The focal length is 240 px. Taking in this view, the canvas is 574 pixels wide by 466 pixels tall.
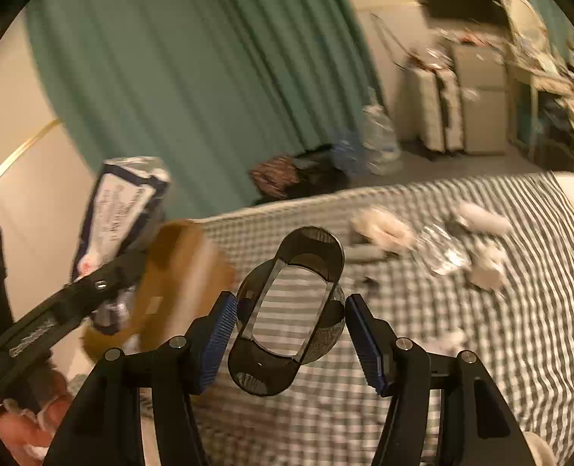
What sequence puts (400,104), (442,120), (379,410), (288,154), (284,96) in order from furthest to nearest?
(288,154) → (284,96) → (400,104) → (442,120) → (379,410)

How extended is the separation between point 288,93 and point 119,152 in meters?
1.411

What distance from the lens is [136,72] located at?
0.667 metres

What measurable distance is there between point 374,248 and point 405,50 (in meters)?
1.669

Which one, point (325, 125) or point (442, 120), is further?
point (325, 125)

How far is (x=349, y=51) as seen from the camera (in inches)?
50.58

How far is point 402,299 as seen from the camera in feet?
0.884

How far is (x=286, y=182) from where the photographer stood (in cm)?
157.4

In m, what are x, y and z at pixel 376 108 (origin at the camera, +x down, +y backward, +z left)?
(-0.735, -1.173, -0.521)

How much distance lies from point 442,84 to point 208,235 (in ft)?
4.709

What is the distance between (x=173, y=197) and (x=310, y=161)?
1.133 meters

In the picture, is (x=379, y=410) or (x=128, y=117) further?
(x=128, y=117)

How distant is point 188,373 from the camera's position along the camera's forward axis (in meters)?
0.062

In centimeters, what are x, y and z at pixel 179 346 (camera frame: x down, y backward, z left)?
(4.0, -7.0, 3.9)

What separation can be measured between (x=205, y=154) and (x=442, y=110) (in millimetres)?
1393

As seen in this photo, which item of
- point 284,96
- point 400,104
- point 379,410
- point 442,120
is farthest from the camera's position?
point 284,96

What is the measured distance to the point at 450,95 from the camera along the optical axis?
95.0 cm

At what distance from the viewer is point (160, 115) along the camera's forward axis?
81.6 centimetres

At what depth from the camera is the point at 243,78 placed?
1399 mm

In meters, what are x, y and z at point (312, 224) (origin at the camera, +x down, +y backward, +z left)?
(-0.016, -0.432, -0.048)

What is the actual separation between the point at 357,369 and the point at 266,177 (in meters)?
1.448

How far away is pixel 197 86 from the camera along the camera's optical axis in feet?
3.337

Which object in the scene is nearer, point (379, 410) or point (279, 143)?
point (379, 410)
